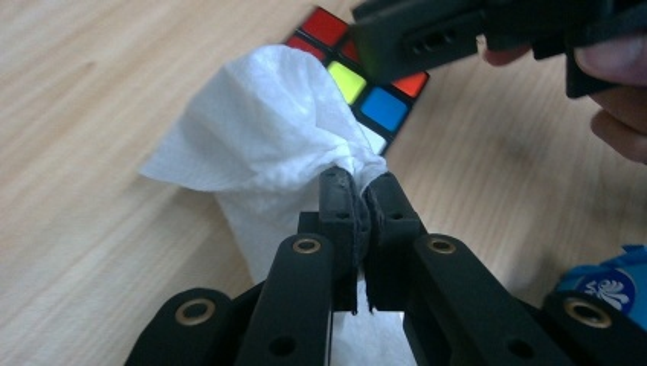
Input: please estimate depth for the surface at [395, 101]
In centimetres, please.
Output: Somewhere near 12.5 cm.
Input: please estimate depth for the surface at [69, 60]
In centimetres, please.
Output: Somewhere near 16.7 cm.
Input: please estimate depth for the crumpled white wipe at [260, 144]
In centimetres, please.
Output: Somewhere near 9.1 cm.
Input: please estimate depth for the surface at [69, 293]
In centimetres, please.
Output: Somewhere near 13.2 cm.
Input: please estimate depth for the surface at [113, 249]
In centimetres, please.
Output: Somewhere near 14.0 cm.
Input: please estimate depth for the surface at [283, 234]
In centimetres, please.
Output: Somewhere near 10.1 cm.
